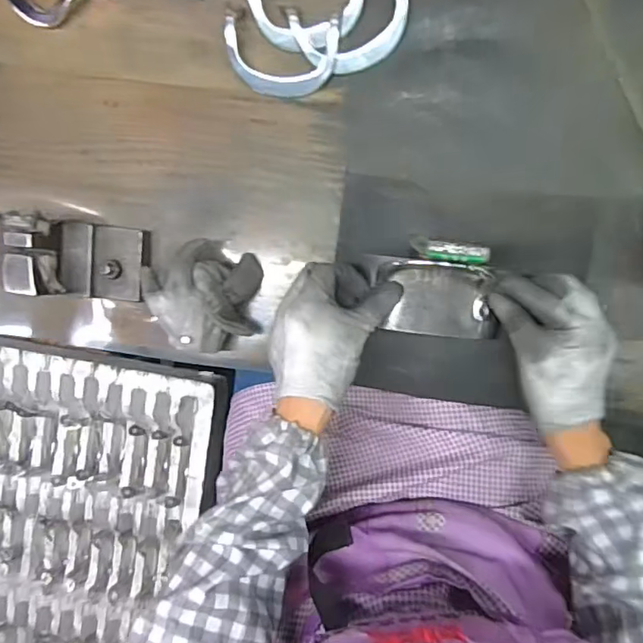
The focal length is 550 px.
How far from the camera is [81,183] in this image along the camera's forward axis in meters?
0.506

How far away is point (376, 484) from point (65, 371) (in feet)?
1.548

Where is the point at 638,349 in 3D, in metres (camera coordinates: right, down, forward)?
(0.269, 0.026, 0.465)

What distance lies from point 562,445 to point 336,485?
22.6 centimetres

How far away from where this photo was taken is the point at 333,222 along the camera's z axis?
480 mm

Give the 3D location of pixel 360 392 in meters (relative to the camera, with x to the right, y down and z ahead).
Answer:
(0.042, 0.077, 0.576)

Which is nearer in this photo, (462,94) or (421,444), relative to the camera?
(462,94)

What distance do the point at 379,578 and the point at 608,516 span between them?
6.96 inches

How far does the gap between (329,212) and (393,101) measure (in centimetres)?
10.2

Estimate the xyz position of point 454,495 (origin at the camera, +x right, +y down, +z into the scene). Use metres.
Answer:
(0.129, 0.170, 0.516)

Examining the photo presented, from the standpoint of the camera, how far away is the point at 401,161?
0.471 meters

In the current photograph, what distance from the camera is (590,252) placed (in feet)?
1.501

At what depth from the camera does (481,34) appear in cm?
44.8

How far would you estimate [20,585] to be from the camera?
0.767 m

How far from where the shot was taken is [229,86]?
48.7cm

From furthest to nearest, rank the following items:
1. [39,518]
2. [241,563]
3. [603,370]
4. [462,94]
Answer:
[39,518] > [462,94] > [603,370] > [241,563]

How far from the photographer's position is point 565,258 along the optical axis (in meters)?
0.460

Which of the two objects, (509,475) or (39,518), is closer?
(509,475)

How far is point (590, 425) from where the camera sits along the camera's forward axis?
41.1cm

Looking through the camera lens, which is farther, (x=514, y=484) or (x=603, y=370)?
(x=514, y=484)

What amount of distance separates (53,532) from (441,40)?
2.582ft

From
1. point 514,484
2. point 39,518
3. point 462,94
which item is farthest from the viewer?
point 39,518

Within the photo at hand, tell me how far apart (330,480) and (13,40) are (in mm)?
495
